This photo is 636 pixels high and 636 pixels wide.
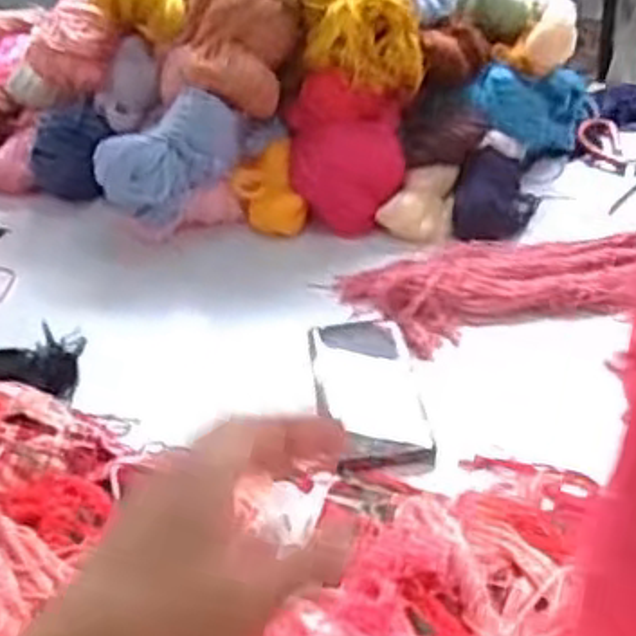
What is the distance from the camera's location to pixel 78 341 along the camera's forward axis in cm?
91.2

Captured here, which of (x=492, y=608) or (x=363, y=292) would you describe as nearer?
(x=492, y=608)

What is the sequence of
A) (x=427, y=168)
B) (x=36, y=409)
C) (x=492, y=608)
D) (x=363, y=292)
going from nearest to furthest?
(x=492, y=608) < (x=36, y=409) < (x=363, y=292) < (x=427, y=168)

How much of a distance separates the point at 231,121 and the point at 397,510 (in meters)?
0.457

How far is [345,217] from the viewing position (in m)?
1.031

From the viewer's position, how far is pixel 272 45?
40.44 inches

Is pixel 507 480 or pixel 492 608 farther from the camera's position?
pixel 507 480

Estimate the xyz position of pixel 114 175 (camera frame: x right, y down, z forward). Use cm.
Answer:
(-18.6, -13.2, 99.8)

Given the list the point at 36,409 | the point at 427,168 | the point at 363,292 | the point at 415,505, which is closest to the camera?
the point at 415,505

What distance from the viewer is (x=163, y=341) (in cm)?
90.1

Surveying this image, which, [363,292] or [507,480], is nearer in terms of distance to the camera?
[507,480]

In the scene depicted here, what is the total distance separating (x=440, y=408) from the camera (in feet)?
2.671

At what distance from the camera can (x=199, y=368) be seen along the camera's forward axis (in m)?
0.870

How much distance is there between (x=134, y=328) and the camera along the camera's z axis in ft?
3.036

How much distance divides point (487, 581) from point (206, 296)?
42.7cm

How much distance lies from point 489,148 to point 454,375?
0.310 metres

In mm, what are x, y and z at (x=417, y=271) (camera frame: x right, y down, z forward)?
(85, -41, 921)

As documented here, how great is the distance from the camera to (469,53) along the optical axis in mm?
1084

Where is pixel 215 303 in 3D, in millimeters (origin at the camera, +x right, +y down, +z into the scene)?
(-89, -14, 960)

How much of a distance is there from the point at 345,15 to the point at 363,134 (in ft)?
0.374

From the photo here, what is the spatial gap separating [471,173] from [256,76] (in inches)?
9.03

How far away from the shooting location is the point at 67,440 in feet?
2.443

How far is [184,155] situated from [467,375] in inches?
13.24
